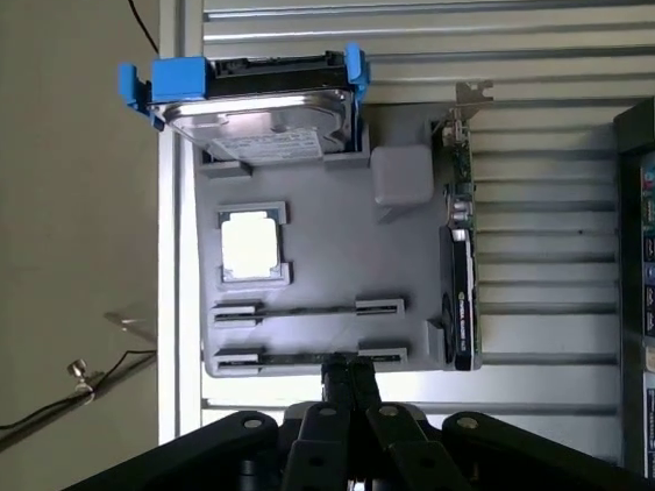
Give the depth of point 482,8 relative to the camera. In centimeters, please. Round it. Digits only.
37
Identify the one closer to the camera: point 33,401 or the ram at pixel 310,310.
ram at pixel 310,310
